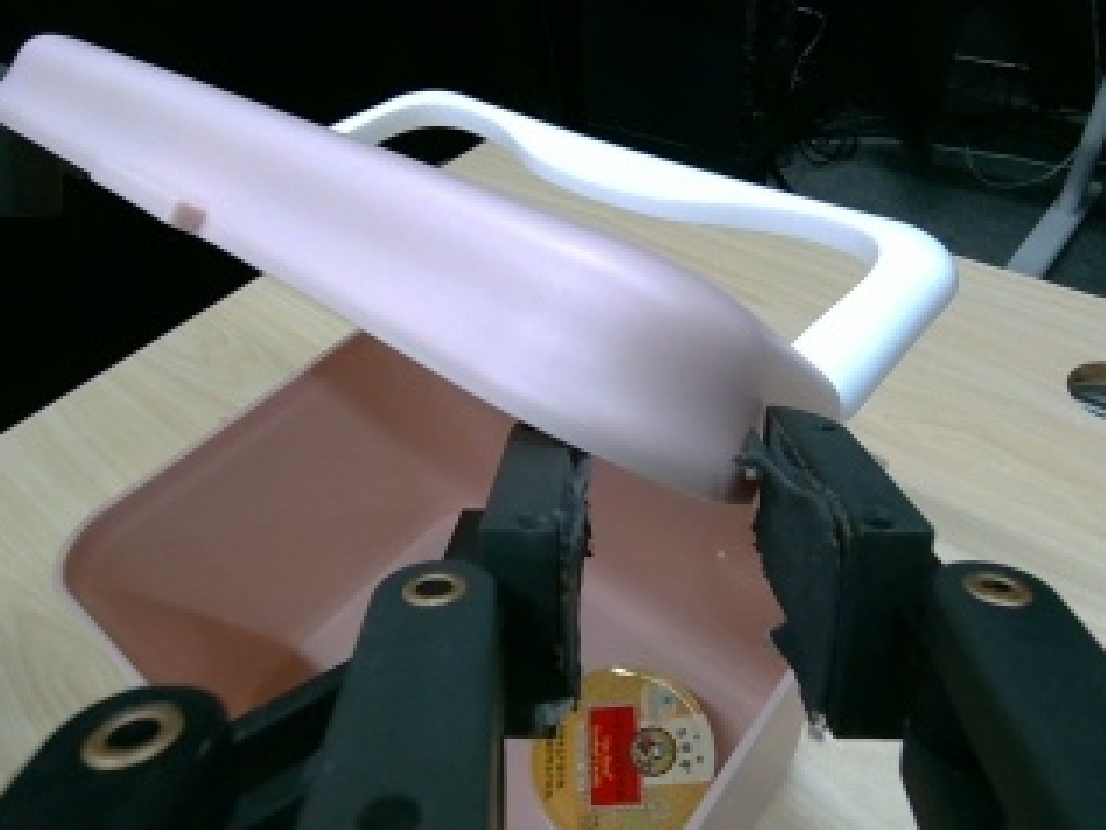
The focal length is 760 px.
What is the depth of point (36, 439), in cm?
47.7
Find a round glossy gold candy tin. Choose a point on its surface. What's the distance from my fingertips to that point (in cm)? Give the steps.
Where the fingertips would meet: at (667, 463), depth ≈ 11.2 cm
Round glossy gold candy tin: at (628, 761), depth ≈ 28.1 cm
Forward = object depth − fingertip depth = 28.1 − 11.2 = 16.9 cm
Right of the fingertips ≈ -0.1 cm
Down from the fingertips ≈ 12.0 cm
Total distance = √(forward² + right² + down²) = √(16.9² + (-0.1)² + 12.0²) = 20.7 cm
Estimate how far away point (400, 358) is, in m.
0.322
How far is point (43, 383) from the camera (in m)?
1.063
